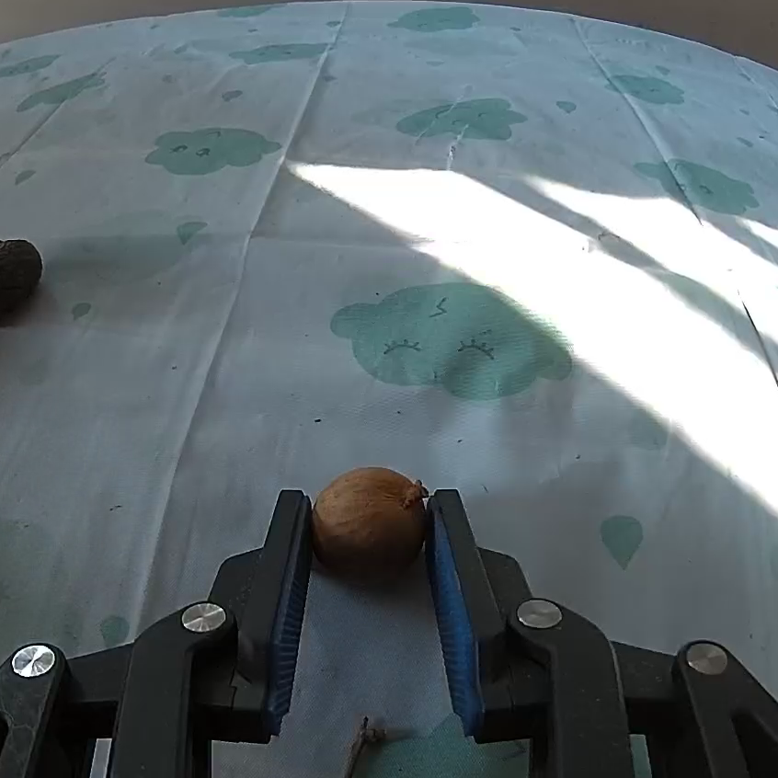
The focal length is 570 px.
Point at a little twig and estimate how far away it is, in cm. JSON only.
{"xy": [364, 737], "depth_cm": 9.7}
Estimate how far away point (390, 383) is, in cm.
15.4
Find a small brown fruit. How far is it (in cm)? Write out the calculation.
Pixel: (371, 523)
Edges: (367, 583), (370, 466)
Size in pixels = sqrt((370 - 367)**2 + (583 - 466)**2) = 117 px
Actual size ~ 2.4 cm
Depth = focal length * actual size / size in pixels = 570 * 2.4 / 117 = 11.7 cm
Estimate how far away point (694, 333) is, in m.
0.165
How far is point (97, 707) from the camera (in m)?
0.064
